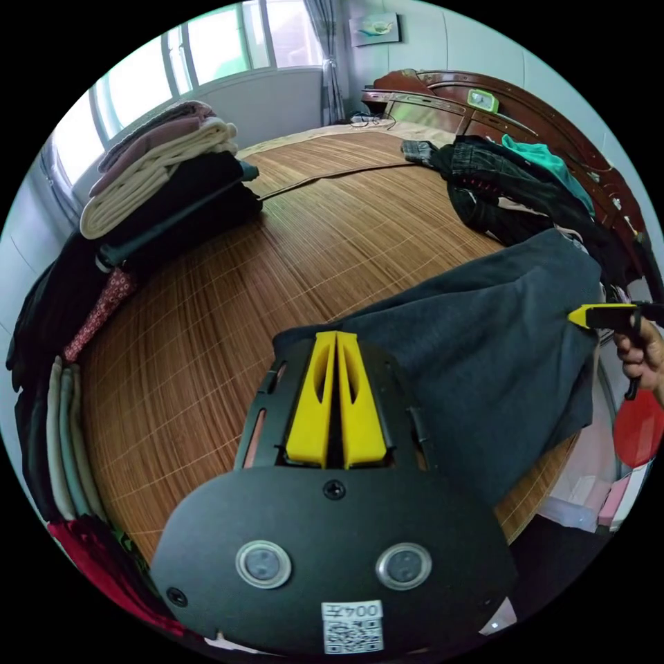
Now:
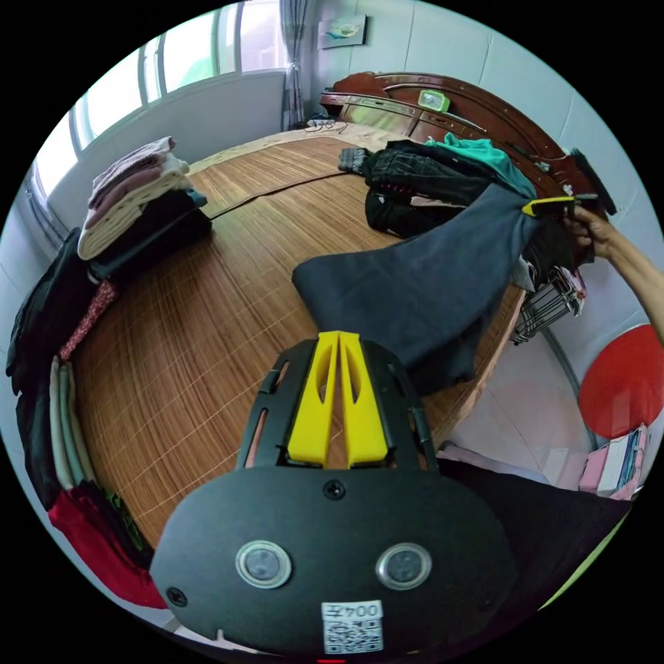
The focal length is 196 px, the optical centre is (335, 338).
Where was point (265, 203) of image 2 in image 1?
[330, 185]
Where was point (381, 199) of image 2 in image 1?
[471, 195]
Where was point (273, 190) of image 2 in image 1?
[337, 173]
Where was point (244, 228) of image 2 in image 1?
[307, 212]
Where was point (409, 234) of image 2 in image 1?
[508, 240]
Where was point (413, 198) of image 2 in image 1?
[500, 199]
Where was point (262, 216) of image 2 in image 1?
[329, 199]
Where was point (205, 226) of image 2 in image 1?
[254, 207]
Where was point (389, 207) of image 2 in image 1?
[484, 206]
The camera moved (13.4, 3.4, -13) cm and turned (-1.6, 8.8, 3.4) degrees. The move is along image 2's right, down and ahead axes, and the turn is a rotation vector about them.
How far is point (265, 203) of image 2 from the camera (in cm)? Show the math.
Same point in image 1: (330, 185)
Lens distortion: too large to triangulate
Estimated depth ~ 56.1 cm
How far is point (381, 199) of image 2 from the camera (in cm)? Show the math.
Same point in image 1: (471, 195)
Lens distortion: too large to triangulate
Estimated depth ~ 53.7 cm
